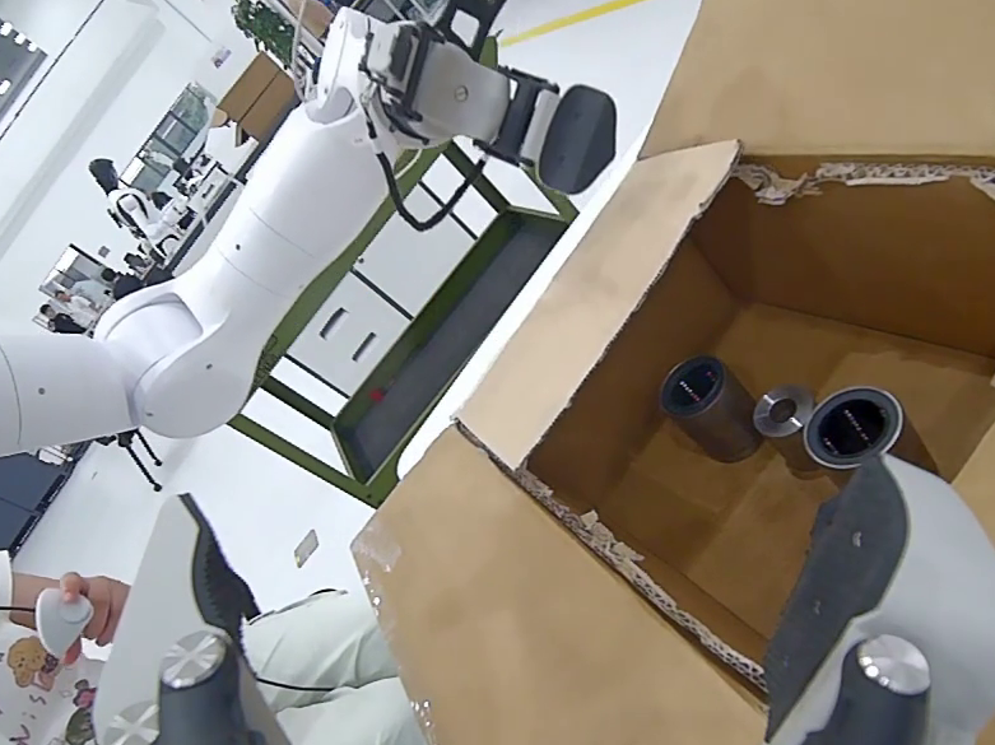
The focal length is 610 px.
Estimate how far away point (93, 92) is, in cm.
509.8
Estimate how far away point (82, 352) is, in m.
0.462
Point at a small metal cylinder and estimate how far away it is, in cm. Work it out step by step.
Location: (703, 399)
Edge pixels: (674, 368), (753, 451)
Size in pixels = √((753 - 674)² + (451 - 368)²) = 115 px
Physical size ≈ 8.2 cm
Distance = focal length × physical size / size in pixels = 610 × 8.2 / 115 = 43.5 cm
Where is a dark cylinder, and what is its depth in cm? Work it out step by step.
Location: (856, 427)
Edge pixels: (805, 428), (915, 430)
Size in pixels = √((915 - 805)² + (430 - 428)²) = 110 px
Physical size ≈ 5.5 cm
Distance = focal length × physical size / size in pixels = 610 × 5.5 / 110 = 30.5 cm
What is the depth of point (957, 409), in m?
0.349
